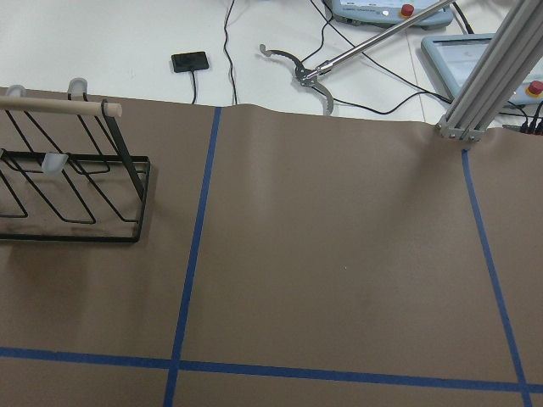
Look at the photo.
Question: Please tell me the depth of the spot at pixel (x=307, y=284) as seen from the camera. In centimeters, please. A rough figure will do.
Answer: That's 50 centimeters.

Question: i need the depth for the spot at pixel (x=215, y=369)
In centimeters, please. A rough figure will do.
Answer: Its depth is about 44 centimeters.

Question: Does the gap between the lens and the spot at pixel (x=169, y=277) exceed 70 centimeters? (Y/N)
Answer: N.

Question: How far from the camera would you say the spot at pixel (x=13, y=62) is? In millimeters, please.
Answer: That's 820 millimeters.

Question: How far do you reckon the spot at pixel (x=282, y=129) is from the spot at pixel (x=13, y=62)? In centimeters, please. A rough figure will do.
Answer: Approximately 62 centimeters.

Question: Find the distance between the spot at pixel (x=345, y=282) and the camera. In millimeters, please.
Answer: Somewhere near 506 millimeters.

